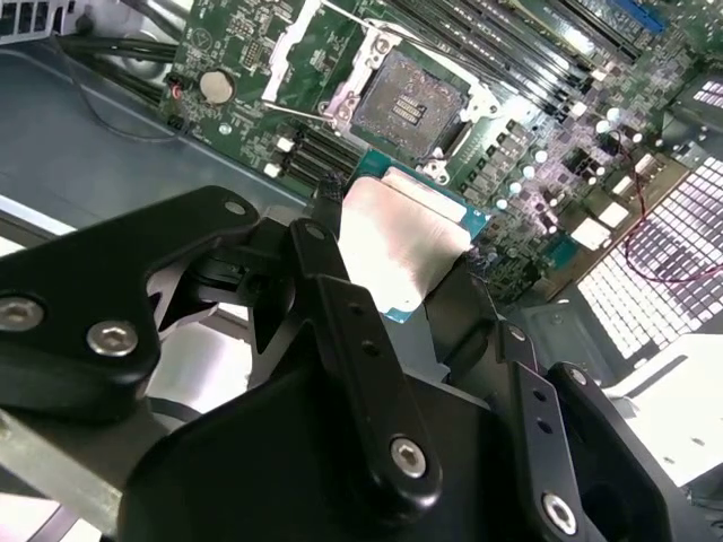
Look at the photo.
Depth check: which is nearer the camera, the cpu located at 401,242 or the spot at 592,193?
I'd say the cpu located at 401,242.
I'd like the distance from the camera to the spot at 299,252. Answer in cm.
Around 9.8 centimeters.
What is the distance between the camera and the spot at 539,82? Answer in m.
0.279 meters or so.
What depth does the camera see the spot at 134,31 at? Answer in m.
Close to 0.286 meters.
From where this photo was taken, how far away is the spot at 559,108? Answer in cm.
Estimated at 28.5 centimeters.
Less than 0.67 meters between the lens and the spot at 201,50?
Yes.
